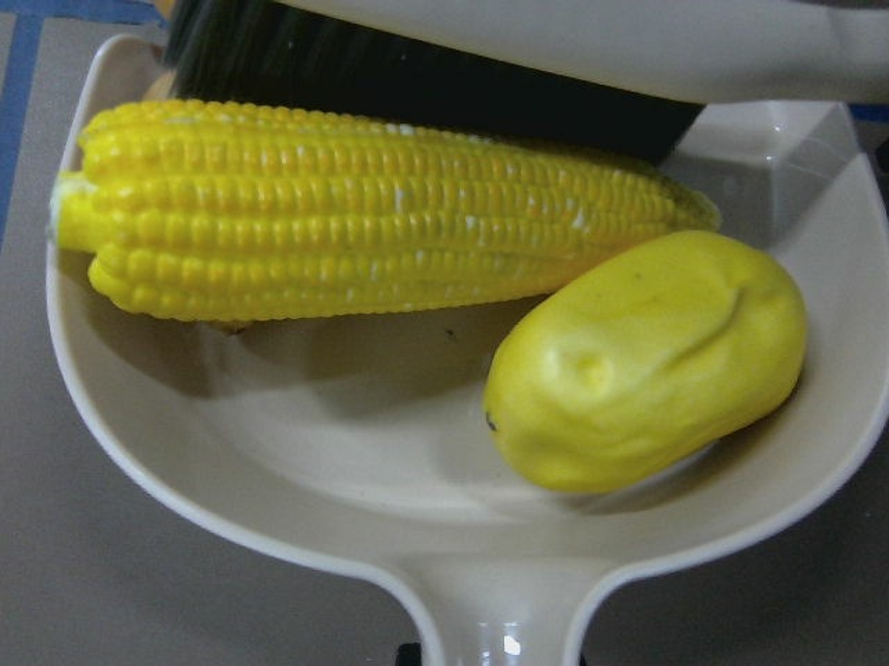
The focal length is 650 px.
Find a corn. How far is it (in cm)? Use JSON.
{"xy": [229, 211], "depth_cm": 14.1}
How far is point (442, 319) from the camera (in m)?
0.215
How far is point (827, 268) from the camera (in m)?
0.199
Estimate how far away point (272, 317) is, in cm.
15.6
